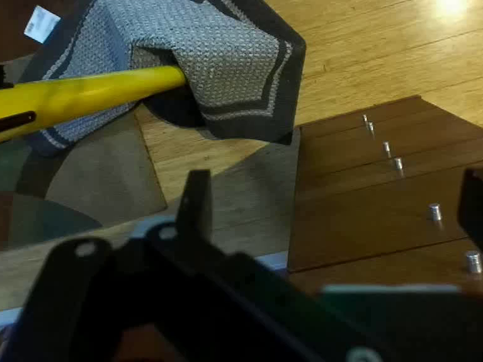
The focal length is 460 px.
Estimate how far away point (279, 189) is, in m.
1.474
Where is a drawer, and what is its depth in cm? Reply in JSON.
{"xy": [428, 130], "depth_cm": 92.2}
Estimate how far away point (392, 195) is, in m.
0.643
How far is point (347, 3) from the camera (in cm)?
132.1
